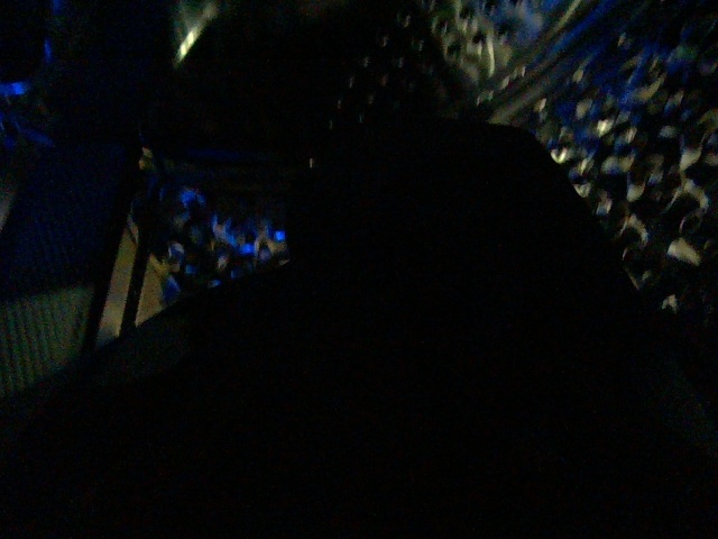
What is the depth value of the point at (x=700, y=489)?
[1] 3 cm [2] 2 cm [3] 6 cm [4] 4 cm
3
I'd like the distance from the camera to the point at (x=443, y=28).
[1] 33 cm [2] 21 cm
1
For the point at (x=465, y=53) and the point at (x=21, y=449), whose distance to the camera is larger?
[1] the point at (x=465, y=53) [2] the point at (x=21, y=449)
1
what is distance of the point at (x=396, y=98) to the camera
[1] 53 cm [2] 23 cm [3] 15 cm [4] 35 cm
4
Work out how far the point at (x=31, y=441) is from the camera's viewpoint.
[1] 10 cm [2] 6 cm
1
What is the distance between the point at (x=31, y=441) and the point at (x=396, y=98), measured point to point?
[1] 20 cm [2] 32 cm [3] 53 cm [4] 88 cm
2
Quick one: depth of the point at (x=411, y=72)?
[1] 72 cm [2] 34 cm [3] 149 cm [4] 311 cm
2
